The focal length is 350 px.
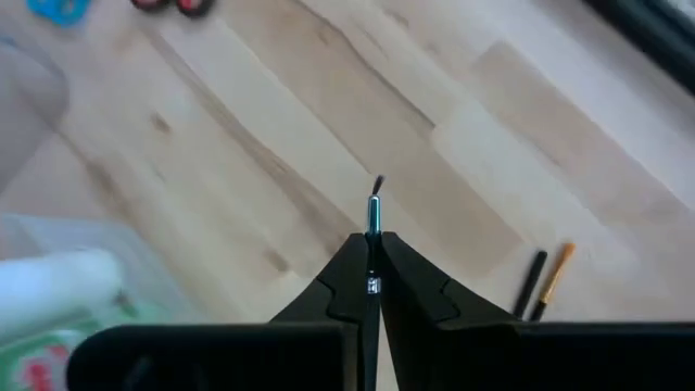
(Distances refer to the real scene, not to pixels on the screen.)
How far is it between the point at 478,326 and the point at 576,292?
0.225 meters

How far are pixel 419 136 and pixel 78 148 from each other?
27.5cm

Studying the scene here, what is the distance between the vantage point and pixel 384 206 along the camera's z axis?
251 millimetres

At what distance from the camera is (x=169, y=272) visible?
272 millimetres

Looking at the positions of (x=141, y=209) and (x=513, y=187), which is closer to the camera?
(x=513, y=187)

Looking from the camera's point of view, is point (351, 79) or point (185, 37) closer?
point (351, 79)

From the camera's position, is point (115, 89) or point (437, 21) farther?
point (115, 89)

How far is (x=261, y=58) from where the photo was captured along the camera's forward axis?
26.9cm

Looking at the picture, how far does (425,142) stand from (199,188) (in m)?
0.173

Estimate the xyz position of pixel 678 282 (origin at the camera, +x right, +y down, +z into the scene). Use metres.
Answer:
(0.210, 0.056, 0.221)

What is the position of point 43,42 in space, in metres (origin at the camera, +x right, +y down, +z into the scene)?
(-0.257, -0.129, 0.298)

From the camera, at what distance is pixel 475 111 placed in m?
0.244

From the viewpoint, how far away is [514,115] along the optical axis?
24.0 cm

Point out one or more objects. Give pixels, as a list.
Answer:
- thin dark paintbrush (375, 210)

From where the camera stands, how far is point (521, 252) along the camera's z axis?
0.236m

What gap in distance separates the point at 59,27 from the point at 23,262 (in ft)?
0.675

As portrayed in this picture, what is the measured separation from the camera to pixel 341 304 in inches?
2.53

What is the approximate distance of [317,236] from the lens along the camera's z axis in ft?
0.842
